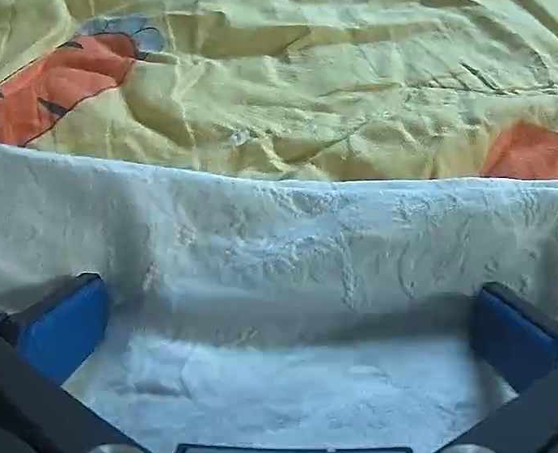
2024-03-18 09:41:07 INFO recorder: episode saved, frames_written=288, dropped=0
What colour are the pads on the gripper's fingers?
The pads on the gripper's fingers are blue.
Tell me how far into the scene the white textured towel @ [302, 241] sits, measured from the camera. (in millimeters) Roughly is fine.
156
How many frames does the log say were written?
288 frames
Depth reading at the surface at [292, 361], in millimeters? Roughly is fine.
144
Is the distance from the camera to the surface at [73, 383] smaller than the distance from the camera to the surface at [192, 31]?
Yes
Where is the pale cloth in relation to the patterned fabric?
on top of the patterned fabric
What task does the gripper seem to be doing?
handling or folding a cloth
